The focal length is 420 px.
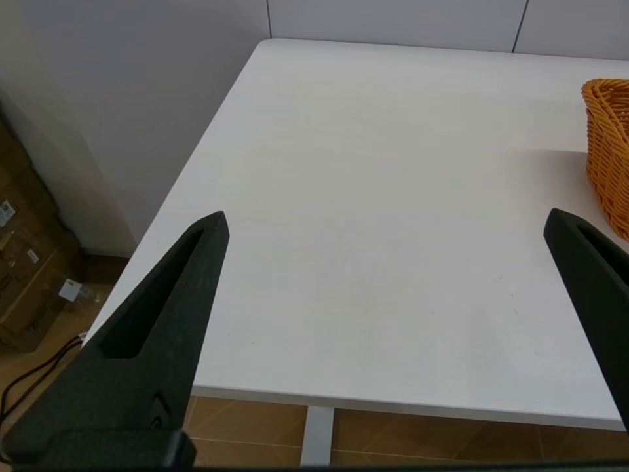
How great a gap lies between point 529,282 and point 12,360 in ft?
3.983

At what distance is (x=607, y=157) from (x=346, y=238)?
0.256 metres

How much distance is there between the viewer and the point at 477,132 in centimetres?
50.1

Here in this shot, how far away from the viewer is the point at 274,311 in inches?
13.03

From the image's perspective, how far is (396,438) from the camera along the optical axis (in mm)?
879

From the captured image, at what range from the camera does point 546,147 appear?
47.7cm

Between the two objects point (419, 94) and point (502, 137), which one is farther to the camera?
point (419, 94)

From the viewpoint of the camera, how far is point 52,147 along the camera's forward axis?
3.215ft

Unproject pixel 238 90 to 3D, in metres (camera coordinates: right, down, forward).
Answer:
(-0.100, -0.194, 0.578)

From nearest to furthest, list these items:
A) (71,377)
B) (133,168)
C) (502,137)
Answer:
(71,377) → (502,137) → (133,168)

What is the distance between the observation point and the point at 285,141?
0.492 m

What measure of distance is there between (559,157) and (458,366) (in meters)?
0.312

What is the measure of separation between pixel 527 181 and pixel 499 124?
11.4 cm

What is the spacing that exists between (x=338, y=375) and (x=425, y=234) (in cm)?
16.0

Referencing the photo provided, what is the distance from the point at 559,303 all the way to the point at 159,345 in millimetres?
340

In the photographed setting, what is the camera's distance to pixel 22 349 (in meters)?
1.092

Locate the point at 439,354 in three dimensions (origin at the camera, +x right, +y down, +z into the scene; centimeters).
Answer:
(9.1, 8.7, 29.9)

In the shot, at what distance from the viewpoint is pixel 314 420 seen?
91.4 cm

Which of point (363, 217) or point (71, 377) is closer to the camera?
point (71, 377)

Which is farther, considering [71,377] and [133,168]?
[133,168]

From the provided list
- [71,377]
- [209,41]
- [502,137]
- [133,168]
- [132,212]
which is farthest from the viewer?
[132,212]

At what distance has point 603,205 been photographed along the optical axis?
394mm

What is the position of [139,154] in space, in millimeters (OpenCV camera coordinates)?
(-359, -169, 923)
